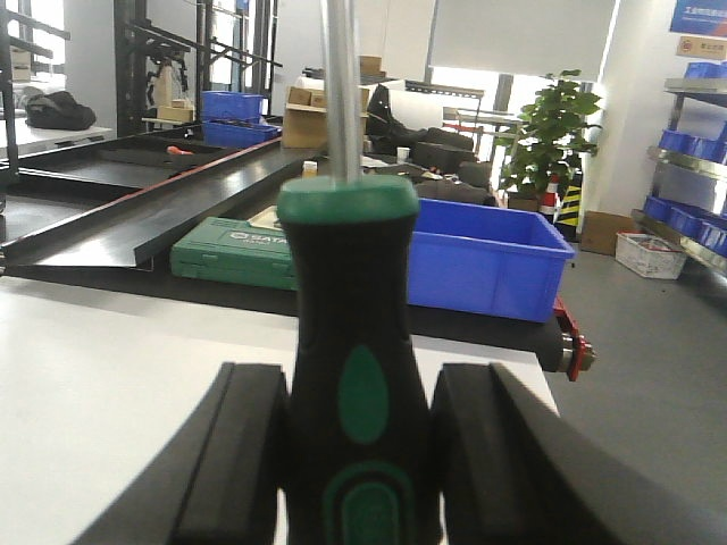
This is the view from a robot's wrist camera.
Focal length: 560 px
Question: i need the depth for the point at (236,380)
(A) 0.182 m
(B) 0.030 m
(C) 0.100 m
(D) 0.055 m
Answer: (C)

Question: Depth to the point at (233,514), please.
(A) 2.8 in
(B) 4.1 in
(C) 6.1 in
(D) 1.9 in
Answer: (A)

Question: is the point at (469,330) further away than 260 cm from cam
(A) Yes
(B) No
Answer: (B)

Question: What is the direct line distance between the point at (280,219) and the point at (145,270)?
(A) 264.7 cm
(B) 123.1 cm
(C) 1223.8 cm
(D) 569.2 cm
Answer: (B)

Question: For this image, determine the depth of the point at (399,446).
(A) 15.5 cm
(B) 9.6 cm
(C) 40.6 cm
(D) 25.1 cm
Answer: (B)

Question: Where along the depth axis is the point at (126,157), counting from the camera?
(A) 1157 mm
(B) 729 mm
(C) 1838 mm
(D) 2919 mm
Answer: (D)

